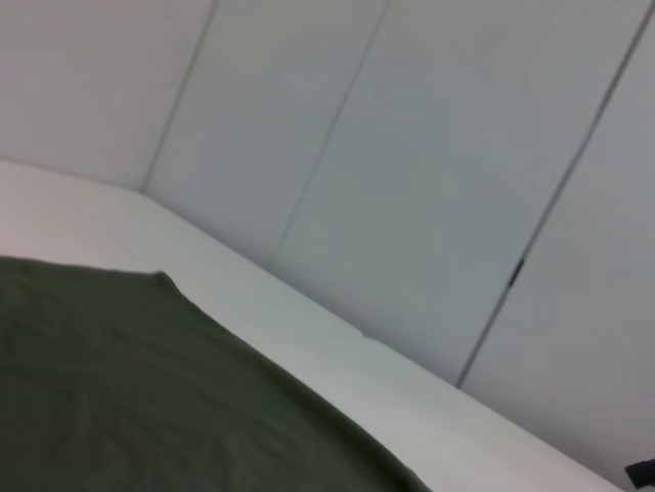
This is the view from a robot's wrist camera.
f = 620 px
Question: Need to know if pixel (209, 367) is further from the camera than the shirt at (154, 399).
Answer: yes

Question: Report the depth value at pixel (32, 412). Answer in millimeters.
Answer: About 390 millimeters.

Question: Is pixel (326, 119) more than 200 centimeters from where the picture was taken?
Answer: no

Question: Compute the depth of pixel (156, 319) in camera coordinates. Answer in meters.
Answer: Pixel (156, 319) sits about 0.622 meters away.

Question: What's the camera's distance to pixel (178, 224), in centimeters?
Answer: Somewhere near 110.8 centimeters.

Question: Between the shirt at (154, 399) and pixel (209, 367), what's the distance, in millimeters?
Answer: Looks like 100 millimeters.

